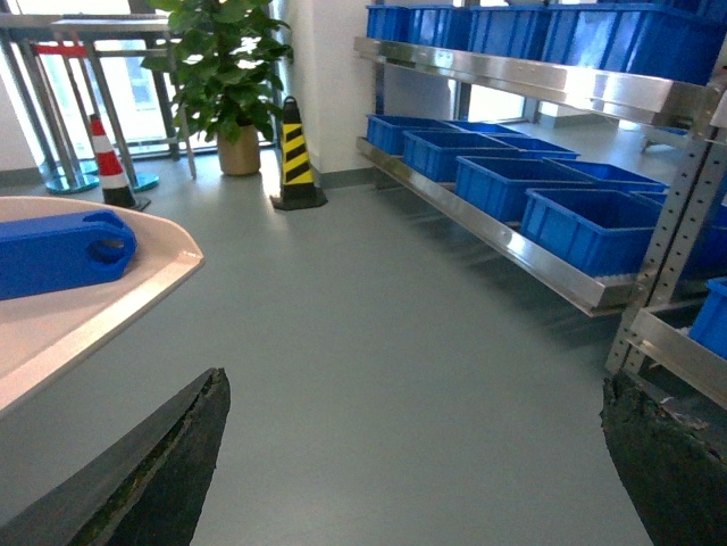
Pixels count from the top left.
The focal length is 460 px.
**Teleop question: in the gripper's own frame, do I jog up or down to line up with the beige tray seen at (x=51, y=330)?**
down

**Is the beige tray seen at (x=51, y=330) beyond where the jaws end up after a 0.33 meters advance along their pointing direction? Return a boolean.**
false

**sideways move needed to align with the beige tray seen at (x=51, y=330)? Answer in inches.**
7.8 inches to the left

